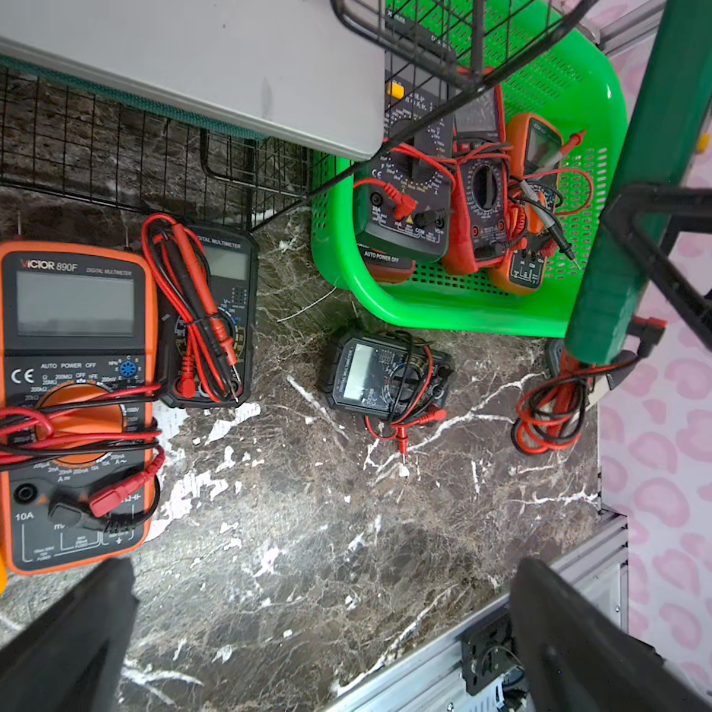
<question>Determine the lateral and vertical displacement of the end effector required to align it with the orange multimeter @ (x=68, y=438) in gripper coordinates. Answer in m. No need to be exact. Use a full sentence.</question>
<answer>The sideways and vertical offset from the gripper's axis to the orange multimeter @ (x=68, y=438) is 0.13 m left and 0.04 m down.</answer>
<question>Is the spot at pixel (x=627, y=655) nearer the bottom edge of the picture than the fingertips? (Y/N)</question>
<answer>Y.</answer>
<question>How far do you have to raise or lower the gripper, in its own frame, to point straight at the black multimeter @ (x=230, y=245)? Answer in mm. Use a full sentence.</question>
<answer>The gripper's vertical error to the black multimeter @ (x=230, y=245), expressed in its own frame, is 26 mm up.</answer>
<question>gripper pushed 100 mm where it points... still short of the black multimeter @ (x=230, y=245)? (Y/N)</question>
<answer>Y</answer>
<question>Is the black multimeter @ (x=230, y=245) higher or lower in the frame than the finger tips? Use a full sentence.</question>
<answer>In the frame, the black multimeter @ (x=230, y=245) appears higher than the finger tips.</answer>
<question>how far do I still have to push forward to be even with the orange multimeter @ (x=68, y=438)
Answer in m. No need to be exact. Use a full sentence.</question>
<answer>The fingertips would come level with the orange multimeter @ (x=68, y=438) after a forward move of 0.11 m.</answer>
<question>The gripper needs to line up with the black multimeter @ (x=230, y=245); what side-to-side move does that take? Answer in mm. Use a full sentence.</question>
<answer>To be in line with the black multimeter @ (x=230, y=245), the fingertips should slide 64 mm left.</answer>
